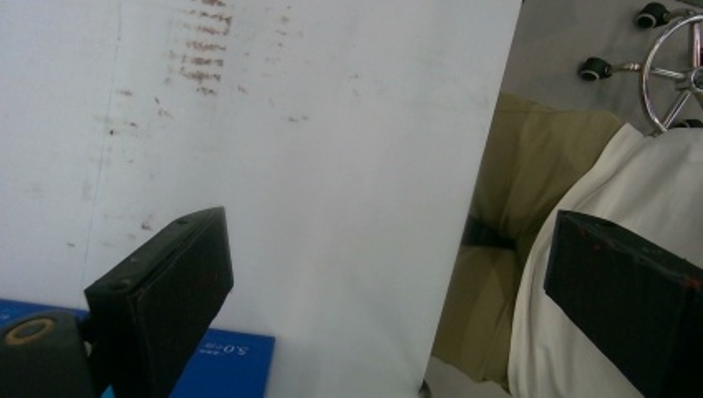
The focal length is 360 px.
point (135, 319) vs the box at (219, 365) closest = point (135, 319)
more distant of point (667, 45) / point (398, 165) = point (667, 45)
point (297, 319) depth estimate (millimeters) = 294
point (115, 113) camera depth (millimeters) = 263
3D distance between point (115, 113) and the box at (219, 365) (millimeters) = 201
